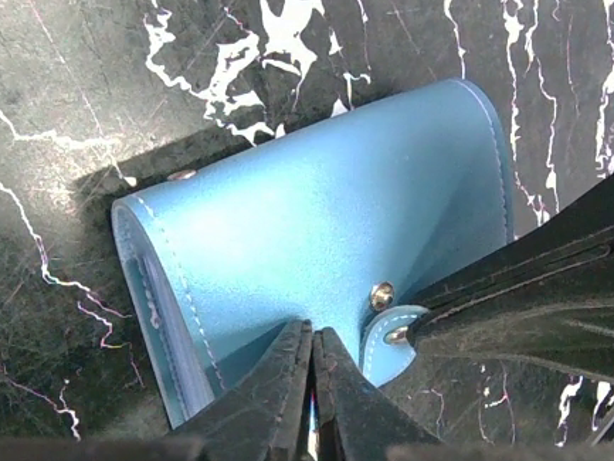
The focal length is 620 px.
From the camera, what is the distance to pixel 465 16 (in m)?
0.200

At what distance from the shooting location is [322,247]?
0.147 metres

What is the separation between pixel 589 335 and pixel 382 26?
102mm

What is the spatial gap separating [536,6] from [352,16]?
0.090m

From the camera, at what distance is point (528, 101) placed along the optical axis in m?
0.232

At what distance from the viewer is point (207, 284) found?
13.2 centimetres

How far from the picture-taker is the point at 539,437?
30.3cm

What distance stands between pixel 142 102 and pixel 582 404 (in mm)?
292

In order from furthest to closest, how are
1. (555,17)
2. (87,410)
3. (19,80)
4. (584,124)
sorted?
(584,124)
(555,17)
(87,410)
(19,80)

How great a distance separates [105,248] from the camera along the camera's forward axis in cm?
14.0

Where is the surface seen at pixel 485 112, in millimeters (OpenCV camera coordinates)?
(49, -32, 169)

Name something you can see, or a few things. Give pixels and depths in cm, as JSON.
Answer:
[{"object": "case", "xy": [324, 221], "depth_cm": 14.6}]

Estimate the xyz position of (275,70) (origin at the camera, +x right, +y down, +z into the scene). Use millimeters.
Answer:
(-8, -41, 158)

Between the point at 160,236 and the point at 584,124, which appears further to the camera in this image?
the point at 584,124

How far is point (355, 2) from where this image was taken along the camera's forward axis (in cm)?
17.0

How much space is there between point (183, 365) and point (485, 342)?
0.075m

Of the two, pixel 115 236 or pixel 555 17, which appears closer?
pixel 115 236

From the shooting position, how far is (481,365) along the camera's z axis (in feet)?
0.826
